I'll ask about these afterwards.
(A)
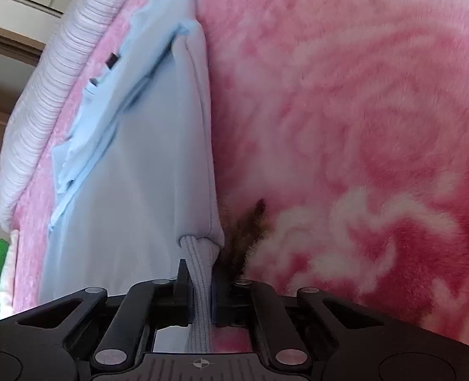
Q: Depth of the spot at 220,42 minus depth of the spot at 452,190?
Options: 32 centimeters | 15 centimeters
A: 15 centimeters
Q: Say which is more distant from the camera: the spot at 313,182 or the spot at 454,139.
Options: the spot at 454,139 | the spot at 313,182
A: the spot at 313,182
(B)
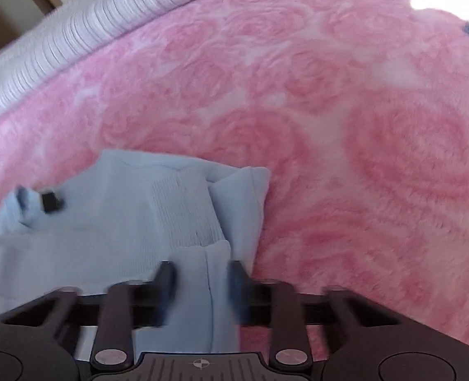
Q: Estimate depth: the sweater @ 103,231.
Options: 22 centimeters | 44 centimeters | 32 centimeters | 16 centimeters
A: 22 centimeters
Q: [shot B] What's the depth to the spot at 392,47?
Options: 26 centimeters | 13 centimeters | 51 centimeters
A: 26 centimeters
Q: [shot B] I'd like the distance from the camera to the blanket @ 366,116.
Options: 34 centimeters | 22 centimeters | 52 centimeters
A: 22 centimeters
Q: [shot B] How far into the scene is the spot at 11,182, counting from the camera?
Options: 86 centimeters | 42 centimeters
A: 42 centimeters
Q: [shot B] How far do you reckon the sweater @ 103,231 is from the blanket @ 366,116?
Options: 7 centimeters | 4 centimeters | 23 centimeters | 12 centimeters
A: 23 centimeters
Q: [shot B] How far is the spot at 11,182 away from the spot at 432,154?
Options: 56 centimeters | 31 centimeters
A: 56 centimeters
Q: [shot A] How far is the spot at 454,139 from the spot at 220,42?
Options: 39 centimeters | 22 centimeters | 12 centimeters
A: 22 centimeters
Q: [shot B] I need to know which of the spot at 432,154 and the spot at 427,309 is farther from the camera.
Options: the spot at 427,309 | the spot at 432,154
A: the spot at 432,154
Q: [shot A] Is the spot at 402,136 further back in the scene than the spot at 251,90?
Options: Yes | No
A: No
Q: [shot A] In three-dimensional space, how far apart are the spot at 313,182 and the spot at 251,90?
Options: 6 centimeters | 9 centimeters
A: 9 centimeters
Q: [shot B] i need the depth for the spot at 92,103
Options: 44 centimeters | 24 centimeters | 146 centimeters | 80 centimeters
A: 44 centimeters
